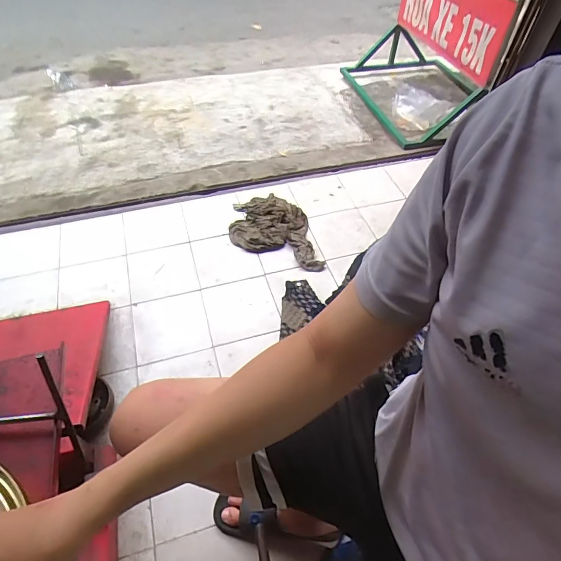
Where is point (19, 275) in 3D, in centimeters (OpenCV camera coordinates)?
(-72.2, -1.5, 108.5)

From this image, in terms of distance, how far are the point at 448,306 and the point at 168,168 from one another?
1.399 m

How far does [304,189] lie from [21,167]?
983mm

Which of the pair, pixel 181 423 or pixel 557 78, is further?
pixel 181 423

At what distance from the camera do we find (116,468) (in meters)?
0.334

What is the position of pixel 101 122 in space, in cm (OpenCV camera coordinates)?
(-69.4, -61.2, 152.2)

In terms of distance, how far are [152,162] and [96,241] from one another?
44.9 cm

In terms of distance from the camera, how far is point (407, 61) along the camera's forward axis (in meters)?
1.880

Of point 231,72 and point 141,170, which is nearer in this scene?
point 141,170

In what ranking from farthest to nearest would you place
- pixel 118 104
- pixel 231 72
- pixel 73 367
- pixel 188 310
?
1. pixel 231 72
2. pixel 118 104
3. pixel 188 310
4. pixel 73 367

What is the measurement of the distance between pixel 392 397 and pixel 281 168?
113.7 centimetres

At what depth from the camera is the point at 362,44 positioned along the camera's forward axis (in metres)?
2.307

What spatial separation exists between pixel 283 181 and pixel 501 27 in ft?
2.827

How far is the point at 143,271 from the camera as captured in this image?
113.4 cm

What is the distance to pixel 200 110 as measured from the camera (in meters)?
1.627

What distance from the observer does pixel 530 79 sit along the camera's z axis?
0.775 feet

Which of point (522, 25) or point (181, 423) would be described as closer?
point (181, 423)

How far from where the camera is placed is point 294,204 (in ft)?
4.257

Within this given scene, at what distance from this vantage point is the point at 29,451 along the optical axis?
0.424 metres

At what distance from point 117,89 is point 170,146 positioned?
40.6cm

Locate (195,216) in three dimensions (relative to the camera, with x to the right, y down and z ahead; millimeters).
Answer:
(-273, -205, 1257)

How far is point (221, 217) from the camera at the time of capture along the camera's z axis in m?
1.268

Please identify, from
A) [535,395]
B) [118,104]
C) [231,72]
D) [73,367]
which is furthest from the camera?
[231,72]
